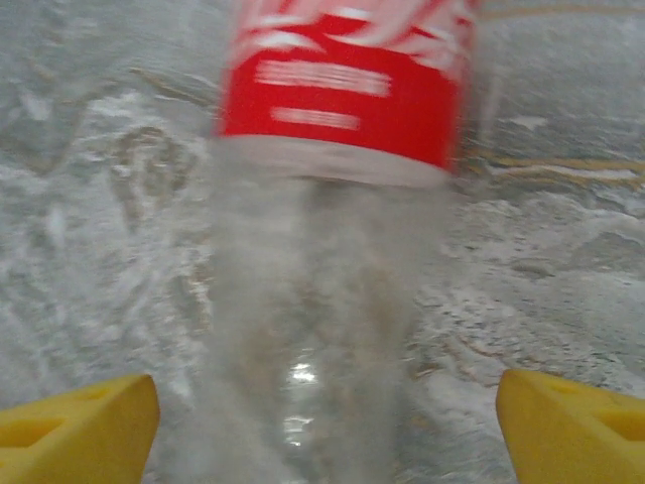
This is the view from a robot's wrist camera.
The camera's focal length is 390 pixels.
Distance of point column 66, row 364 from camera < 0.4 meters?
Yes
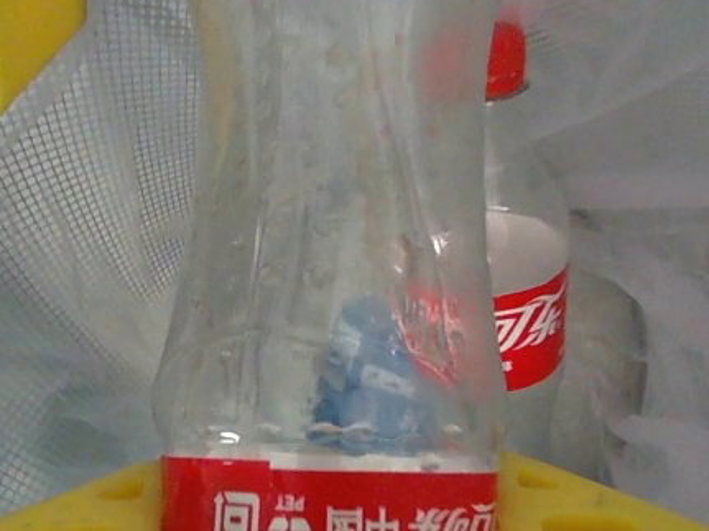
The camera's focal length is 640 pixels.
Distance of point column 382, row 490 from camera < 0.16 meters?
Yes
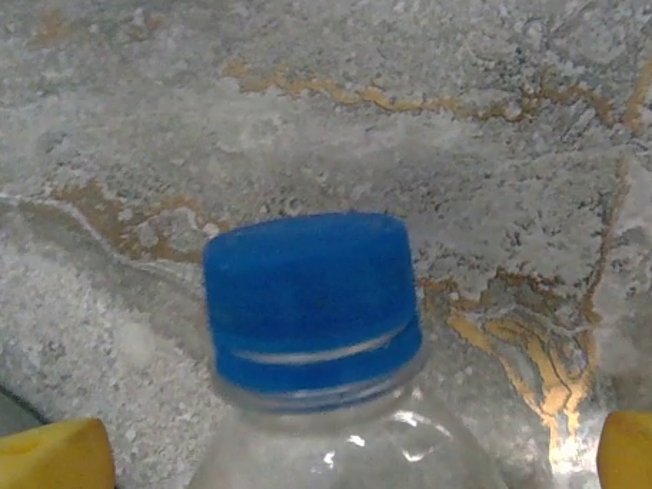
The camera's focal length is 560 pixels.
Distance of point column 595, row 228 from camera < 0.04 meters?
No
